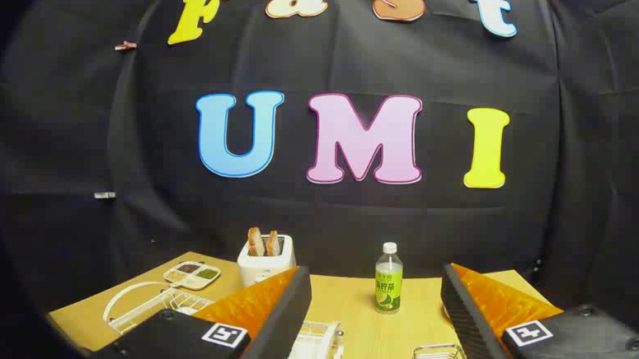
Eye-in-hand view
Q: Determine the distance from the bottle at pixel 387,278 to the toaster at pixel 265,264.
A: 255 millimetres.
Q: What depth does the camera see the toaster at pixel 265,264 at?
A: 539 millimetres.
Q: Is distance camera to the bottle at pixel 387,278 smaller than 800 millimetres? Answer yes or no.
A: Yes.
Q: Depth estimate for the spot at 202,224, please.
A: 867 millimetres.
Q: Tell me how far into the scene the spot at 217,242 sits, measured from the camera.
A: 871 millimetres.
